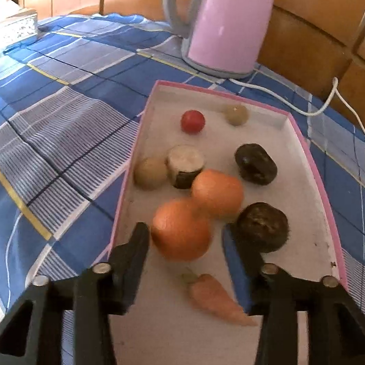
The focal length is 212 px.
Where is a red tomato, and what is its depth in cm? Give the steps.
Location: (192, 121)
Edge pixels: (180, 122), (205, 122)
Apparent size = 205 - 180 = 25 px
Real size ≈ 2.7 cm
Distance from the camera = focal length * real size / apparent size = 212 * 2.7 / 25 = 22.9 cm
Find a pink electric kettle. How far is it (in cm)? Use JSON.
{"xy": [220, 12], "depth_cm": 25.9}
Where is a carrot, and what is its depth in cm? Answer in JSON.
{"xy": [215, 299], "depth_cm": 11.8}
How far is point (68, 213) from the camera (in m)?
0.151
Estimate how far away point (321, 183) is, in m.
0.191
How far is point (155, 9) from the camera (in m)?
0.491
